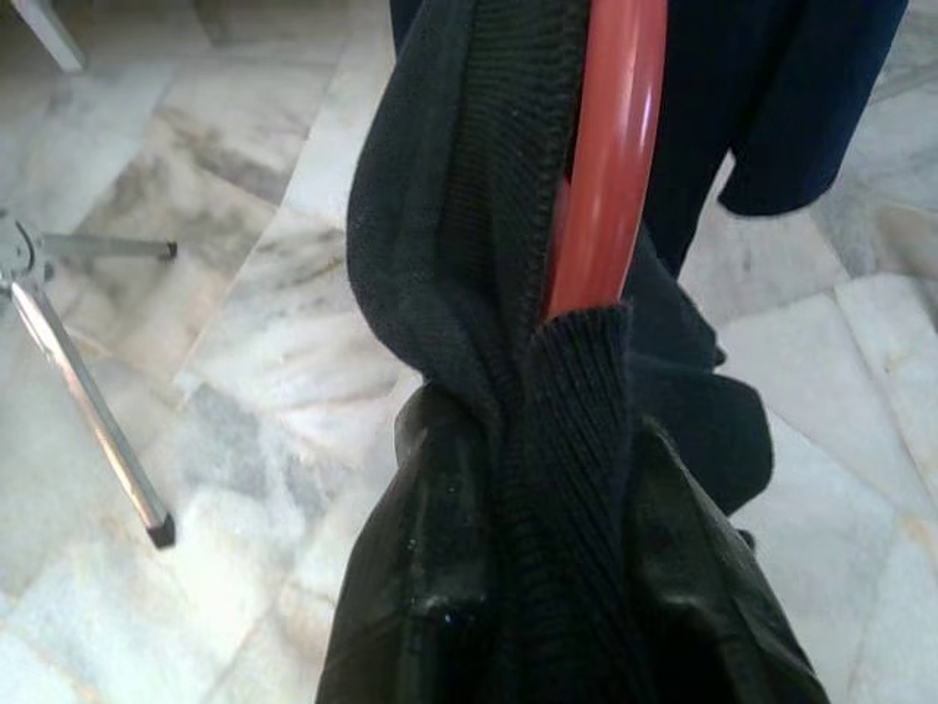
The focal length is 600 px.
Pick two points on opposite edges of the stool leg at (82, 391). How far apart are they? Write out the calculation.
True size: about 35.4 cm
Endpoints: (20, 282), (170, 545)
Apparent size = sqrt((170 - 20)^2 + (545 - 282)^2) = 303 px
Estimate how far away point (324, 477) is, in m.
0.785
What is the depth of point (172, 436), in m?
0.819
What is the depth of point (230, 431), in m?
0.818
